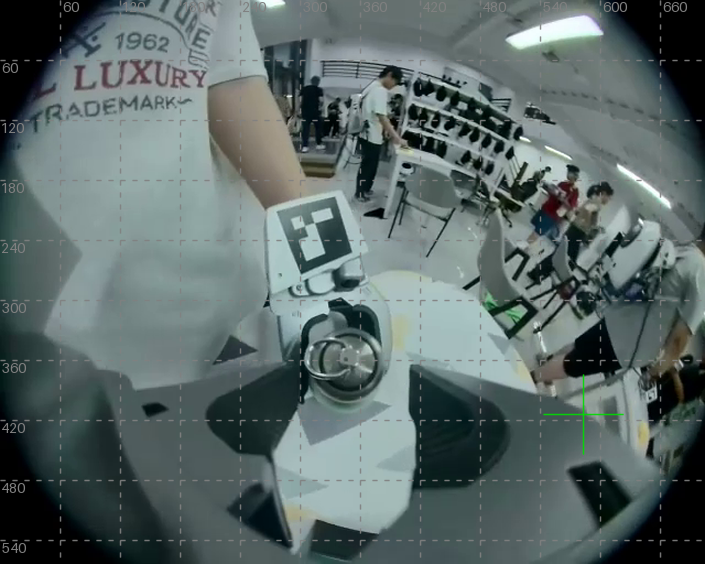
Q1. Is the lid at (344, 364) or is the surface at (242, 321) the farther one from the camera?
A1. surface at (242, 321)

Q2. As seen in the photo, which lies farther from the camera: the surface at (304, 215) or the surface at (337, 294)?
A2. surface at (337, 294)

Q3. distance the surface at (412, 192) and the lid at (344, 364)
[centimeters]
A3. 130.4

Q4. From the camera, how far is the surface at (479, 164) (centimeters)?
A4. 205.0

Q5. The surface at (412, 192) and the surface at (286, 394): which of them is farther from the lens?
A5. surface at (412, 192)

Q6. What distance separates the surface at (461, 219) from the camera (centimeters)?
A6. 226.4

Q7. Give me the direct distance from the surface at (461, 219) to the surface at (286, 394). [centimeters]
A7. 296.4

